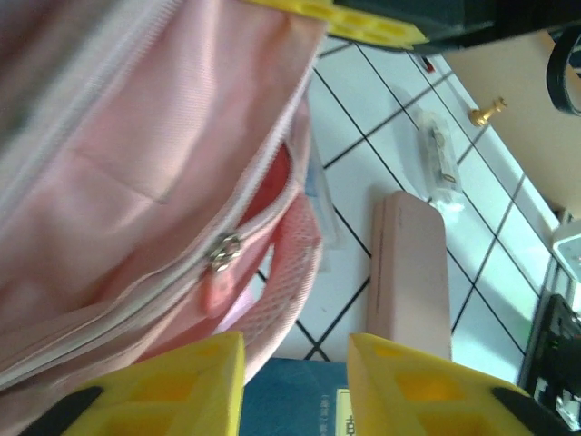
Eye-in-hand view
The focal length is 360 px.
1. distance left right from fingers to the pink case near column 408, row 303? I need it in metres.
Just about 0.094 m right.
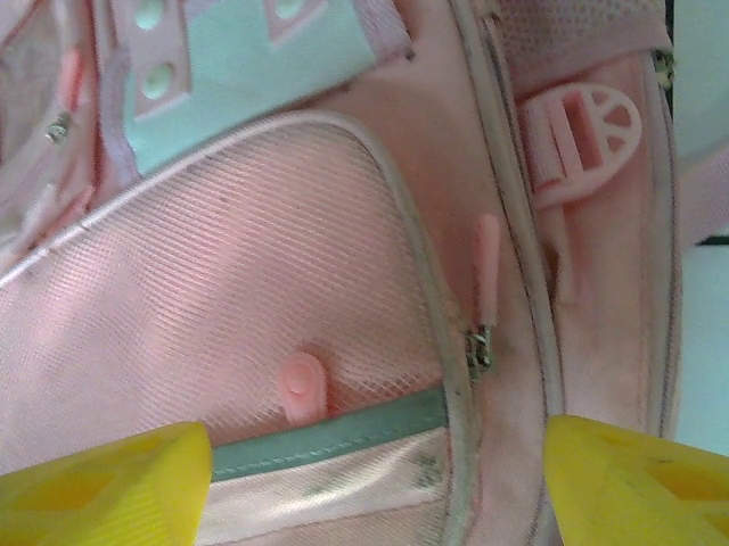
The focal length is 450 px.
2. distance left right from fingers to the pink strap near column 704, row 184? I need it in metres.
Just about 0.120 m right.
